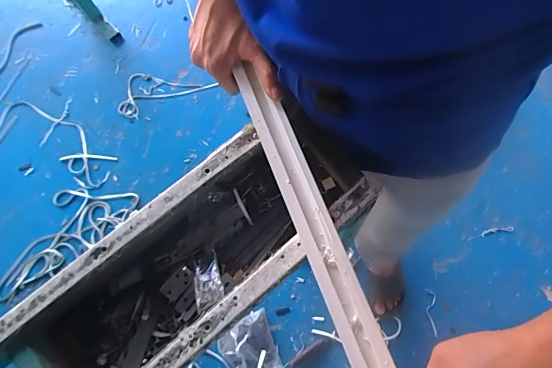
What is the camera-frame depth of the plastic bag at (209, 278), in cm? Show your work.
Opposite edges: (214, 251), (200, 313)
True size across the view ≈ 7.4 cm
Apparent size = sqrt((214 - 200)^2 + (313 - 251)^2) = 64 px
Focal length ≈ 380 px
Depth = focal length * true size / apparent size = 380 * 7.4 / 64 = 43.9 cm
